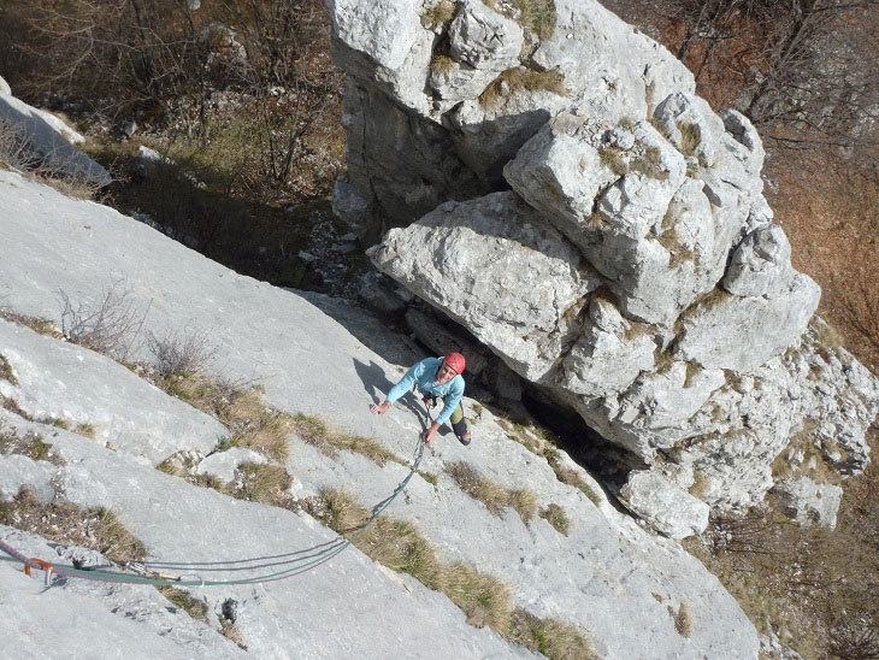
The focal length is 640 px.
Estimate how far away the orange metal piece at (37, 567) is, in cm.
586.3
